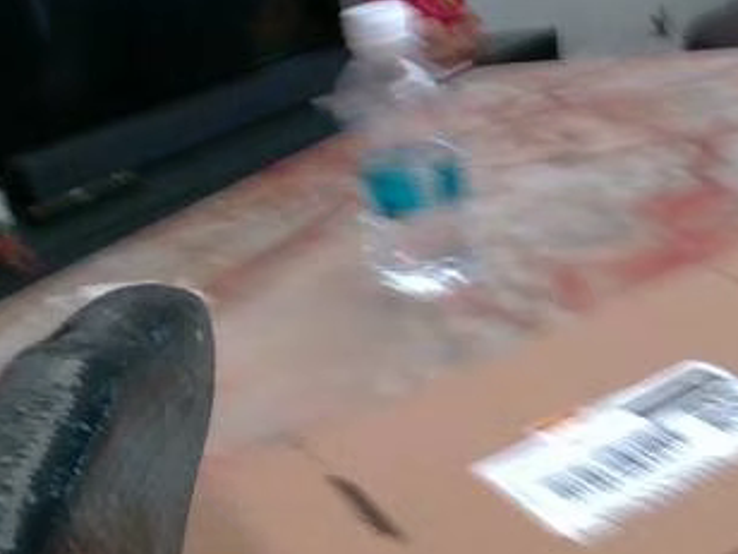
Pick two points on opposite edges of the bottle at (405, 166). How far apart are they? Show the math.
Real span ≈ 13.7 cm
Edge pixels: (368, 3), (435, 295)
Span in the image = sqrt((435 - 368)^2 + (295 - 3)^2) = 300 px
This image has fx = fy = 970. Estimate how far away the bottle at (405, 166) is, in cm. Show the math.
Distance = focal length * real span / span in the image = 970 * 13.7 / 300 = 44.3 cm
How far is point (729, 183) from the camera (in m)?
0.529
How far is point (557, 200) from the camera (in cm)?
55.9
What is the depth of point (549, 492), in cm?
28.9
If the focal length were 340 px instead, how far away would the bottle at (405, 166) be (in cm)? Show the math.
Distance = focal length * real span / span in the image = 340 * 13.7 / 300 = 15.5 cm
